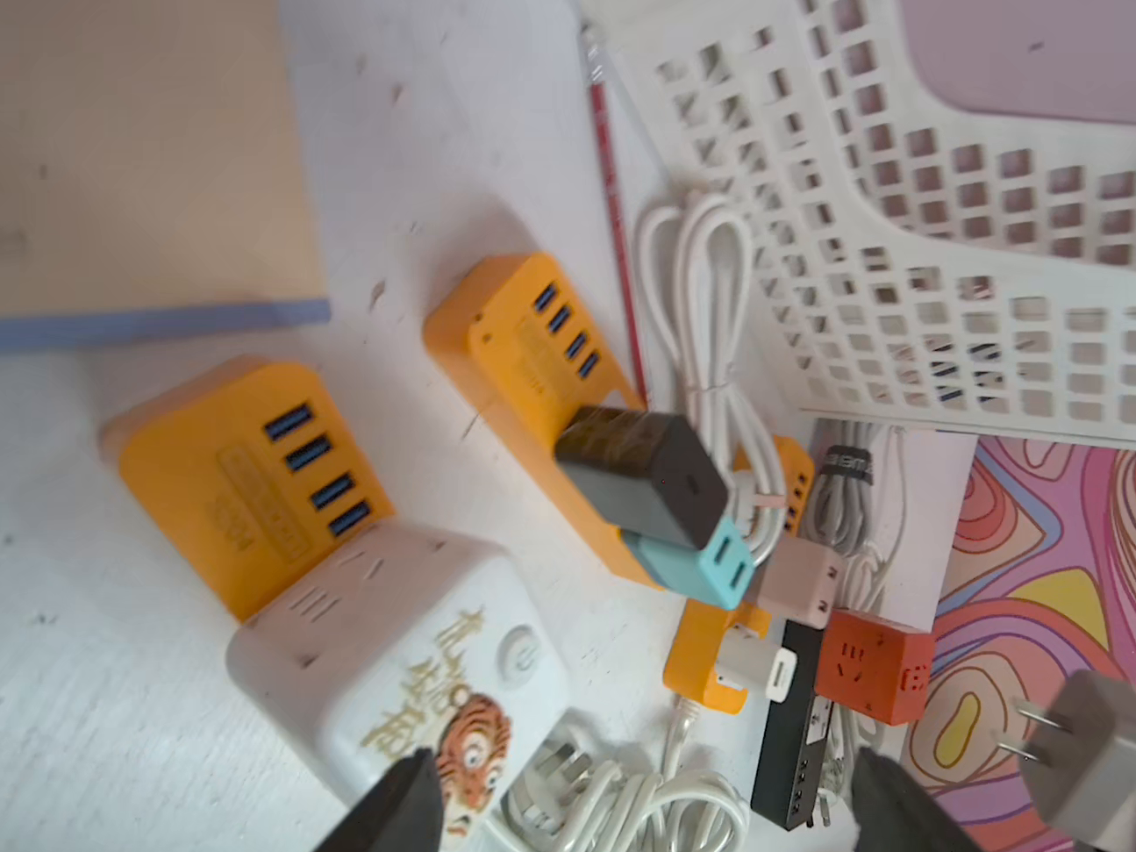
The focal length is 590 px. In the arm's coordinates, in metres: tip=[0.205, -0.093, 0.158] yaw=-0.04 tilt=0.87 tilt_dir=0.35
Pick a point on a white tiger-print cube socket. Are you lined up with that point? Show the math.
White tiger-print cube socket: pixel (397, 662)
Where the gripper would land, going straight down: (438, 656)
Error right in the picture ≈ -0.009 m
Error up in the picture ≈ 0.002 m
Picture right, in the arm's axes = (cos(yaw), sin(yaw)) = (cos(-0.04), sin(-0.04)) = (0.999, -0.040)
Picture up, in the arm's axes = (-sin(yaw), cos(yaw)) = (0.040, 0.999)
Move = error right × picture right + error up × picture up = -0.009 × (0.999, -0.040) + 0.002 × (0.040, 0.999) = (-0.009, 0.002) m
New position = tip + move = (0.205, -0.093) + (-0.009, 0.002) = (0.196, -0.091) m
Distance to move = √((-0.009)² + 0.002²) = 0.009 m
Lined up (within 0.02 m)? 0.009 < 0.02, so yes
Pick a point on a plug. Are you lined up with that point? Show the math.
Plug: pixel (1117, 754)
Where the gripper would land, going straight down: (438, 656)
Error right in the picture ≈ 0.133 m
Error up in the picture ≈ -0.038 m
Picture right, in the arm's axes = (cos(yaw), sin(yaw)) = (cos(-0.04), sin(-0.04)) = (0.999, -0.040)
Picture up, in the arm's axes = (-sin(yaw), cos(yaw)) = (0.040, 0.999)
Move = error right × picture right + error up × picture up = 0.133 × (0.999, -0.040) + (-0.038) × (0.040, 0.999) = (0.131, -0.043) m
New position = tip + move = (0.205, -0.093) + (0.131, -0.043) = (0.336, -0.136) m
Distance to move = √(0.131² + (-0.043)²) = 0.138 m
Lined up (within 0.02 m)? 0.138 ≥ 0.02, so no
